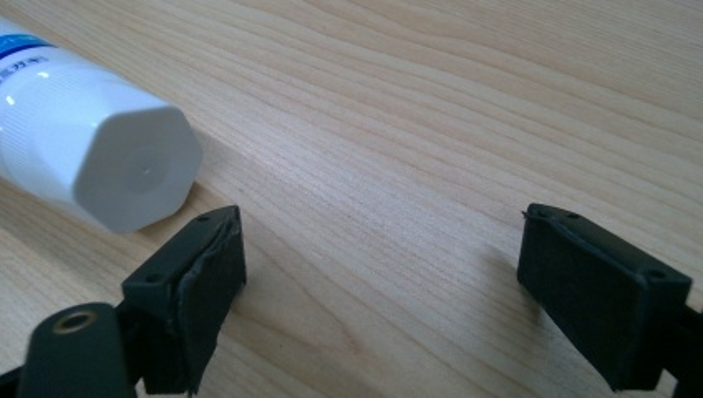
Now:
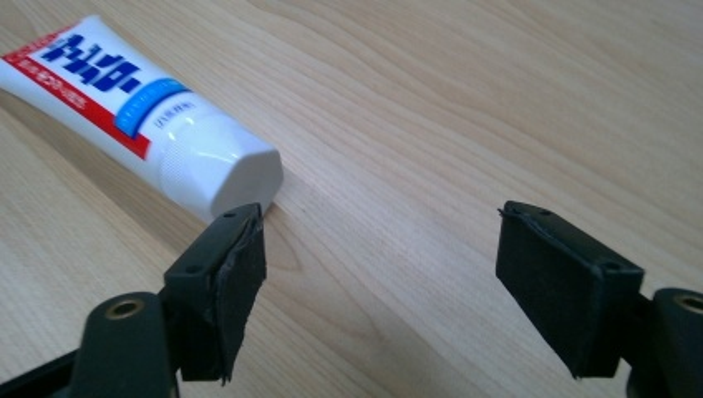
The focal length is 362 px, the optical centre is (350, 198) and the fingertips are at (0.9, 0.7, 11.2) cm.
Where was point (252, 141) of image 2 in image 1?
[135, 97]
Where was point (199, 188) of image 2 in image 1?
[53, 169]
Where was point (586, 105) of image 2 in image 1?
[591, 14]
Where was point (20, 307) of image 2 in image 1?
out of view
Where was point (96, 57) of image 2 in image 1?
out of view
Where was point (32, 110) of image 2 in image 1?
out of view
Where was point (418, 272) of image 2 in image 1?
[402, 250]
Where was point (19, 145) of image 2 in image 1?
out of view
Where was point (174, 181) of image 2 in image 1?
[23, 166]
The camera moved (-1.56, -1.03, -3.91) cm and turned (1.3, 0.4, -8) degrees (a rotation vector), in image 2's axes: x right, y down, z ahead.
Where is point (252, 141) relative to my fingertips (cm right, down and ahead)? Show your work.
Match in image 1: (135, 97)
Lens distortion: small
Corrected for the turn = (135, 97) rotated by (-1.3, -0.4, 8) degrees = (149, 76)
Parallax in x = 149 - 252 = -103 px
Pixels from centre = 149 - 350 = -201 px
Depth = (focal length * move right - pixels from centre * move ahead) / parallax = (362 * (-1.56) - (-201) * (-3.91)) / (-103) = (-564.72 - 785.91) / (-103) = -1350.63 / (-103) = 13.1 cm
Right of the camera = (x - centre x) * depth / focal length = (252 - 350) * 13.1 / 362 = -3.5 cm
Down from the camera = (y - centre y) * depth / focal length = (141 - 198) * 13.1 / 362 = -2.1 cm
Offset = (right, down, depth) - fingertips = (-3.5, -2.1, 13.1) - (0.9, 0.7, 11.2) = (-4.4, -2.8, 1.9) cm
Between the fingers? no
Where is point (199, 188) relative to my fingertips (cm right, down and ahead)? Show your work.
Match in image 1: (53, 169)
Lens distortion: small
Corrected for the turn = (53, 169) rotated by (-1.3, -0.4, 8) degrees = (56, 136)
Parallax in x = 56 - 199 = -143 px
Pixels from centre = 56 - 350 = -294 px
Depth = (focal length * move right - pixels from centre * move ahead) / parallax = (362 * (-1.56) - (-294) * (-3.91)) / (-143) = (-564.72 - 1149.54) / (-143) = -1714.26 / (-143) = 12.0 cm
Right of the camera = (x - centre x) * depth / focal length = (199 - 350) * 12.0 / 362 = -5.0 cm
Down from the camera = (y - centre y) * depth / focal length = (188 - 198) * 12.0 / 362 = -0.3 cm
Offset = (right, down, depth) - fingertips = (-5.0, -0.3, 12.0) - (0.9, 0.7, 11.2) = (-5.9, -1.0, 0.8) cm
Between the fingers? no
